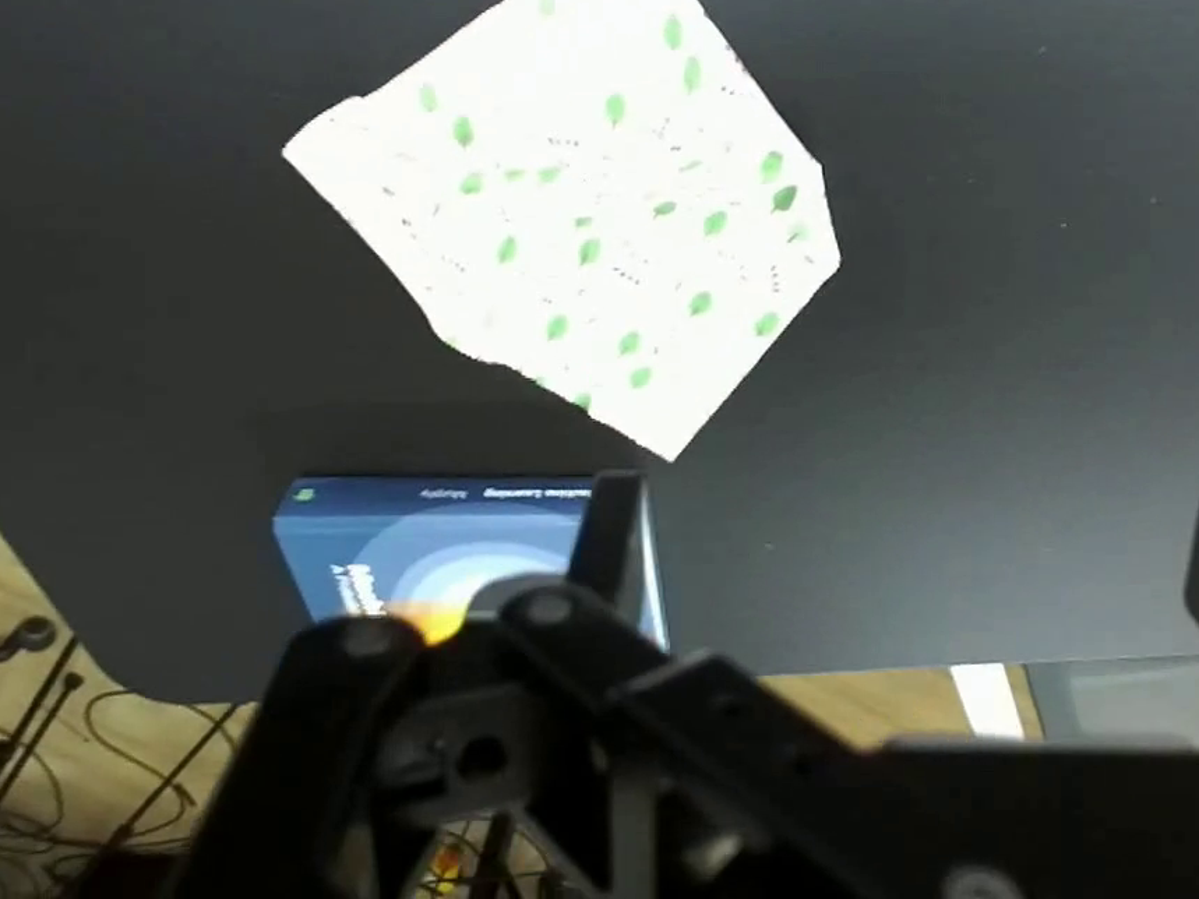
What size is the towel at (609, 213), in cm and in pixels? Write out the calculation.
Actual size ≈ 24.4 cm
Endpoints: (455, 34), (747, 373)
Apparent size = sqrt((747 - 455)^2 + (373 - 34)^2) = 447 px
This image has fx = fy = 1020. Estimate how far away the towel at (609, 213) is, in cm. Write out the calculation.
Depth = focal length * actual size / apparent size = 1020 * 24.4 / 447 = 55.7 cm
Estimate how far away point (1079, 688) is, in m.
1.246
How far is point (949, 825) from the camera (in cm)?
7.7
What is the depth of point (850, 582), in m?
0.708
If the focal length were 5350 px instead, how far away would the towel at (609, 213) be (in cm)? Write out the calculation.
Depth = focal length * actual size / apparent size = 5350 * 24.4 / 447 = 292.0 cm
